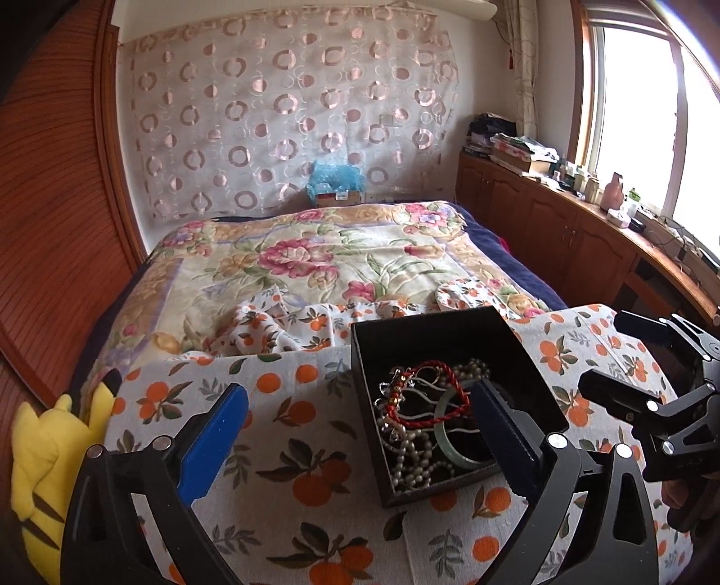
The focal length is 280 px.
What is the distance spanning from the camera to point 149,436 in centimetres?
17.0

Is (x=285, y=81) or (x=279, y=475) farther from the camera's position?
(x=285, y=81)

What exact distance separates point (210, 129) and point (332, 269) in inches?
55.53

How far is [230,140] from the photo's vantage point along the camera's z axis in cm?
141.1

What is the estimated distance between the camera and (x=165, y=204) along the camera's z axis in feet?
4.985

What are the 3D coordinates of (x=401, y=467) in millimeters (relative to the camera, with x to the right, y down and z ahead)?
(28, 108, 162)

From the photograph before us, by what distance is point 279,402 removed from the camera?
212 millimetres

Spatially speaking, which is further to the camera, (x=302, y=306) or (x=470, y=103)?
(x=470, y=103)

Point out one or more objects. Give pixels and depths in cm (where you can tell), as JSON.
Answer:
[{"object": "red cord bracelet", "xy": [432, 396]}, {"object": "orange-print cloth", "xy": [288, 450], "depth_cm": 18.1}]

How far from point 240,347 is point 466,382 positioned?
47.9 cm

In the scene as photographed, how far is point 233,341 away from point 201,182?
1.559 meters

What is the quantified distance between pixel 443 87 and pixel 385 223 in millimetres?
1313

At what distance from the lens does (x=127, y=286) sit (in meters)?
0.738

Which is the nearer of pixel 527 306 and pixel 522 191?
pixel 527 306

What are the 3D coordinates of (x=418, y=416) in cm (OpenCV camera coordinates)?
(4.2, 7.8, 18.3)

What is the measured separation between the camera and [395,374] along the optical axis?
21.0 centimetres

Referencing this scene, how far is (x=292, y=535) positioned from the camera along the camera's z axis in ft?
0.430

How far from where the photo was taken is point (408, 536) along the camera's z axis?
0.133 metres
